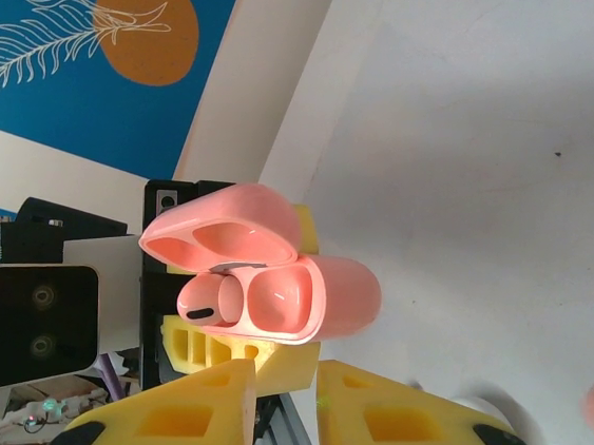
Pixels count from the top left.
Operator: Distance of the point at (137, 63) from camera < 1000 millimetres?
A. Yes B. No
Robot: A
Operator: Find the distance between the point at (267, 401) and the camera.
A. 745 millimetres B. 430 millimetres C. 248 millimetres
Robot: B
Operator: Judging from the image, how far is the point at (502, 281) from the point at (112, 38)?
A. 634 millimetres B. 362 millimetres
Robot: A
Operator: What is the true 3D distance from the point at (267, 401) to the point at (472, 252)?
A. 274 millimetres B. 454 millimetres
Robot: A
